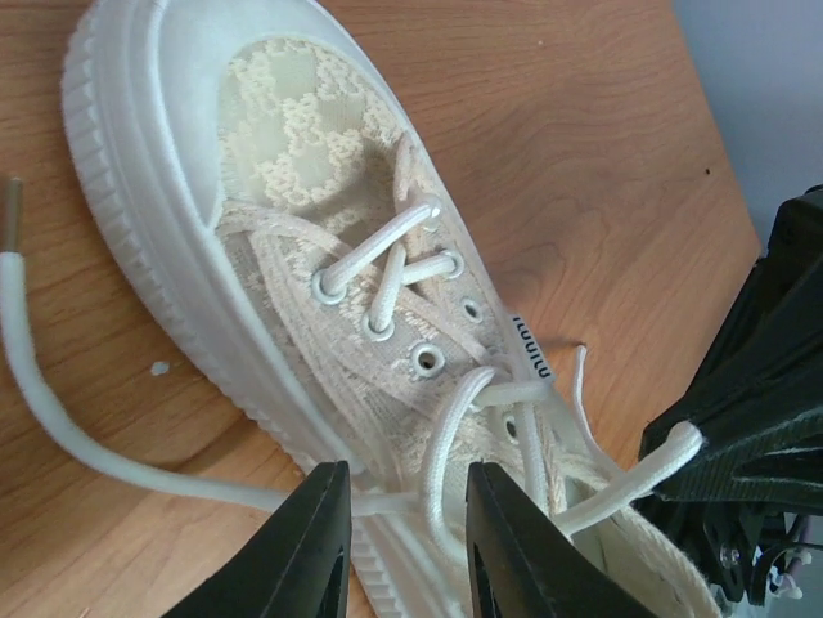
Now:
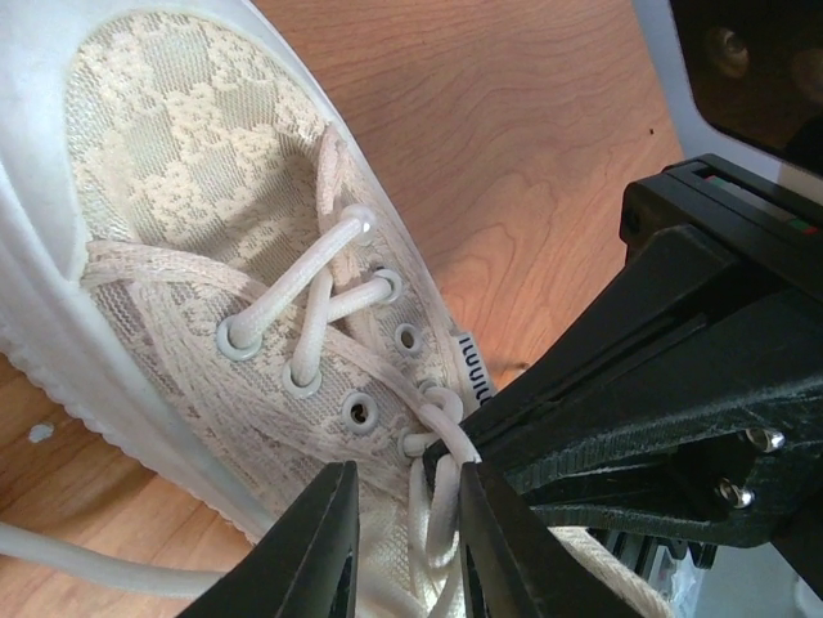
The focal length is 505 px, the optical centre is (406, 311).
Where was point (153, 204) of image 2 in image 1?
[266, 184]
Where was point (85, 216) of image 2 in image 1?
[223, 182]
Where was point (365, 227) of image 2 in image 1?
[434, 212]
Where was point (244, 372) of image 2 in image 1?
[331, 314]
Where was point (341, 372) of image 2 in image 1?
[412, 325]
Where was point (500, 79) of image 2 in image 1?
[556, 114]
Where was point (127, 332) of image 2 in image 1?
[246, 272]
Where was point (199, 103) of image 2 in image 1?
[306, 109]
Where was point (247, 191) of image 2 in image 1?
[335, 183]
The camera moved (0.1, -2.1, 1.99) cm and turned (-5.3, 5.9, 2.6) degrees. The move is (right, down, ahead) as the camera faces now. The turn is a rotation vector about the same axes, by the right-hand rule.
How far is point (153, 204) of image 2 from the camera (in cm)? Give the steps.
Match in image 1: (266, 184)
Lens distortion: small
With the camera's turn undone = (266, 184) rotated by (5.3, -5.9, -2.6) degrees = (196, 136)
Shift in y = 136 - 204 = -68 px
Pixels from centre = 136 - 311 = -175 px
Depth = (focal length × move down - pixels from centre × move ahead) / shift = (505 × (-2.1) - (-175) × 1.99) / (-68) = (-1060.5 - (-348.25)) / (-68) = -712.25 / (-68) = 10.5 cm
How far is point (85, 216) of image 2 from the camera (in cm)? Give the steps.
Match in image 1: (223, 182)
Lens distortion: small
With the camera's turn undone = (223, 182) rotated by (5.3, -5.9, -2.6) degrees = (148, 134)
Shift in y = 134 - 216 = -82 px
Pixels from centre = 134 - 311 = -177 px
Depth = (focal length × move down - pixels from centre × move ahead) / shift = (505 × (-2.1) - (-177) × 1.99) / (-82) = (-1060.5 - (-352.23)) / (-82) = -708.27 / (-82) = 8.6 cm
